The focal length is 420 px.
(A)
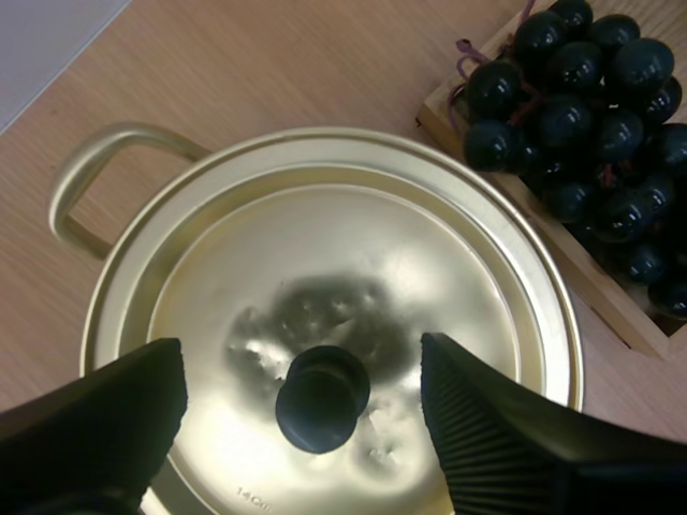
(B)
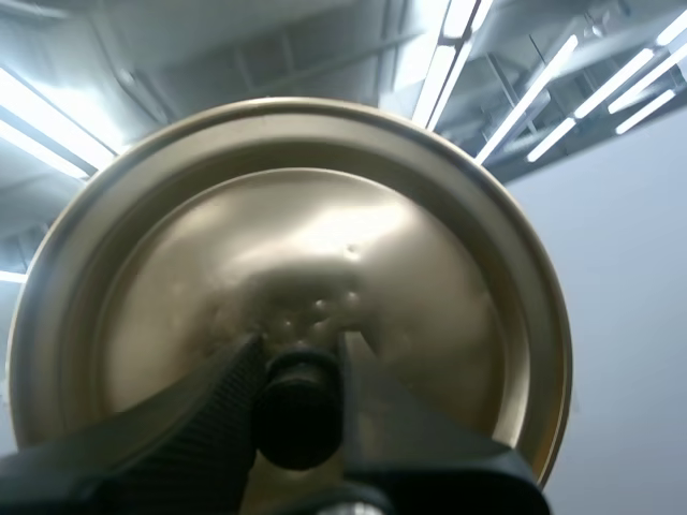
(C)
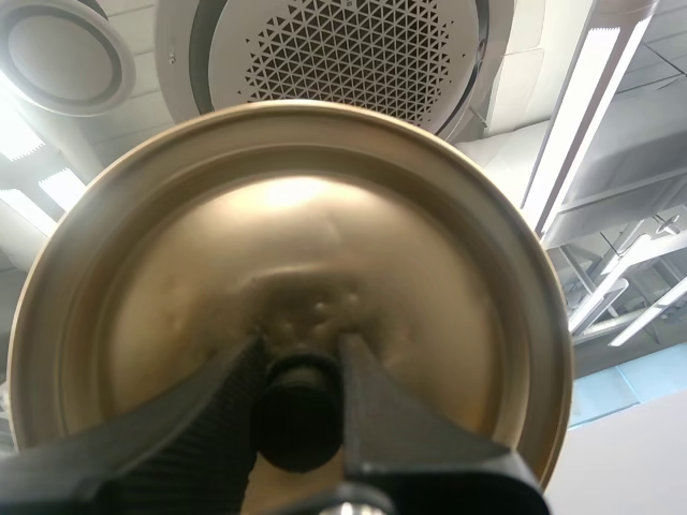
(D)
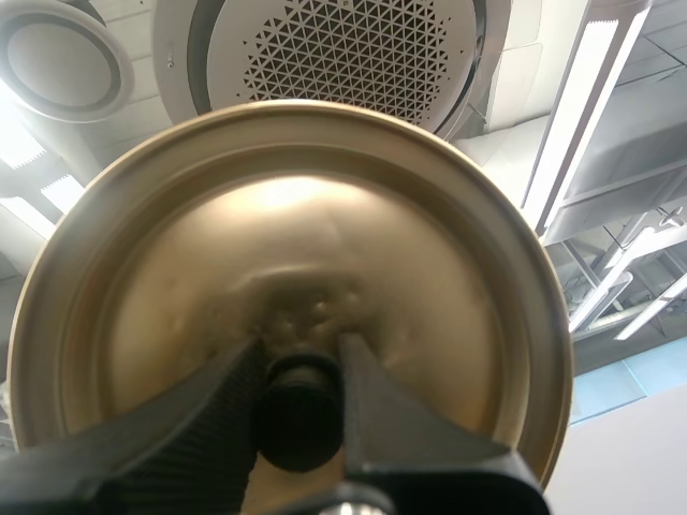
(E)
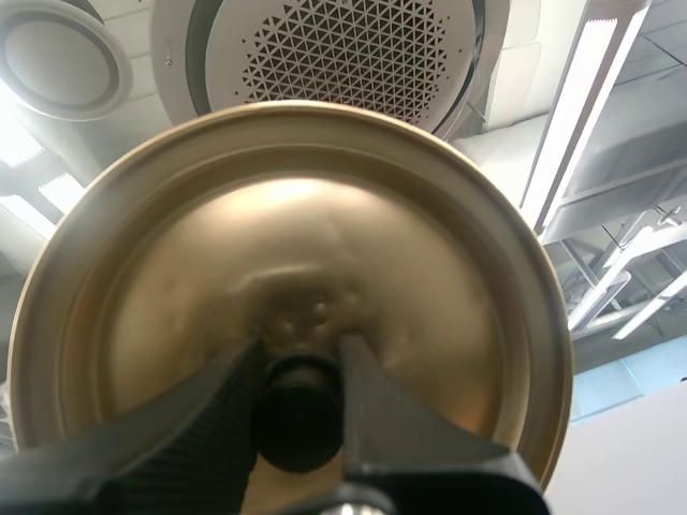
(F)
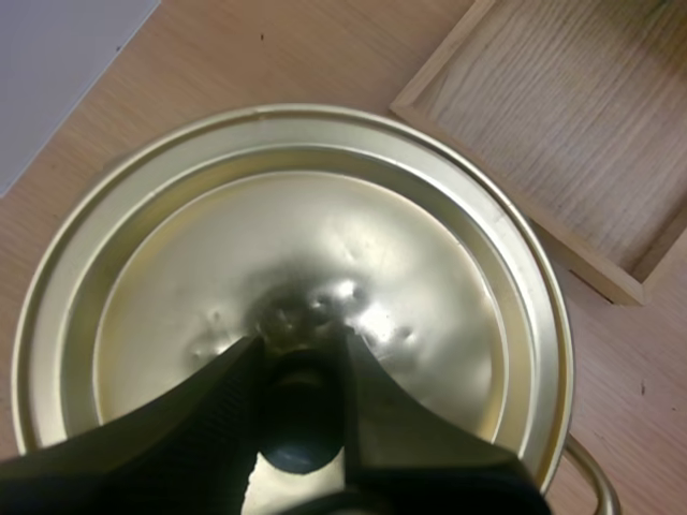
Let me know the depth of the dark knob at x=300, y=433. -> 11.3 centimetres
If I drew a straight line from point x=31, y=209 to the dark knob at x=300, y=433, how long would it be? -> 22.2 centimetres
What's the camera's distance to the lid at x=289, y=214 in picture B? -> 14.2 centimetres
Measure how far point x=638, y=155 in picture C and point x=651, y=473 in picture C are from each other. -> 227.4 centimetres
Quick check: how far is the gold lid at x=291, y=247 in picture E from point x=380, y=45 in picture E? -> 101.9 centimetres
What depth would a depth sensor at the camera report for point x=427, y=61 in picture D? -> 109.0 centimetres
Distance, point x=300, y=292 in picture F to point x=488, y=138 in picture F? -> 14.6 centimetres
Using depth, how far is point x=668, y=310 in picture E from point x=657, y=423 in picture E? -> 627.9 centimetres
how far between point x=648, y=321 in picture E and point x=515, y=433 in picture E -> 675.4 centimetres
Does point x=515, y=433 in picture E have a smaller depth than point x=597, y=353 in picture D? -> yep
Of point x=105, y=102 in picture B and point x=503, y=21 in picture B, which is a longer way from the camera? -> point x=503, y=21 in picture B
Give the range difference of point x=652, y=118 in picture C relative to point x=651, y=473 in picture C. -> 176.4 centimetres
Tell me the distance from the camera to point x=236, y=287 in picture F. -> 13.9 centimetres
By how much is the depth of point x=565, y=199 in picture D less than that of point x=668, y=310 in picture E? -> 302.7 centimetres
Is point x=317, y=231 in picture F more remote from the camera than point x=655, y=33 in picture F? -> nope
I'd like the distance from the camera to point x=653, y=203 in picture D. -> 280.5 centimetres
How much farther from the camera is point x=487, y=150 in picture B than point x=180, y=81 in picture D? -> 413.7 centimetres
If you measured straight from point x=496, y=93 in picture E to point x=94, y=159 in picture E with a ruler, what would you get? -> 176.5 centimetres
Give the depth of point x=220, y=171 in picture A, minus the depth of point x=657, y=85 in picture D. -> -222.2 centimetres
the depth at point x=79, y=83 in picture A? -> 21.9 centimetres
